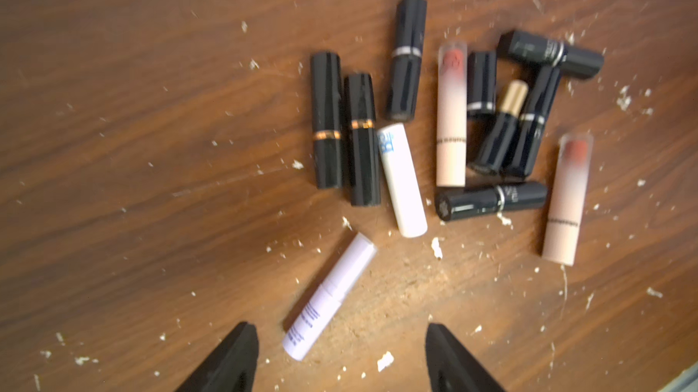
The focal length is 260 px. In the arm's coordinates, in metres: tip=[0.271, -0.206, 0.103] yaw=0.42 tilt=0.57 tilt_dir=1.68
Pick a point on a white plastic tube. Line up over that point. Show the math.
White plastic tube: pixel (328, 297)
Where the gripper would land: (314, 270)
Gap right in the picture ≈ 0.007 m
Gap up in the picture ≈ -0.012 m
Picture right, in the arm's axes = (cos(yaw), sin(yaw)) = (cos(0.42), sin(0.42)) = (0.913, 0.408)
Picture up, in the arm's axes = (-sin(yaw), cos(yaw)) = (-0.408, 0.913)
Move = gap right × picture right + gap up × picture up = 0.007 × (0.913, 0.408) + (-0.012) × (-0.408, 0.913) = (0.011, -0.008) m
Goal = tip + move = (0.271, -0.206) + (0.011, -0.008) = (0.282, -0.214) m
Distance to move = √(0.011² + (-0.008)²) = 0.014 m
Lined up to begin with (within 0.02 m)? 0.014 < 0.02, so yes
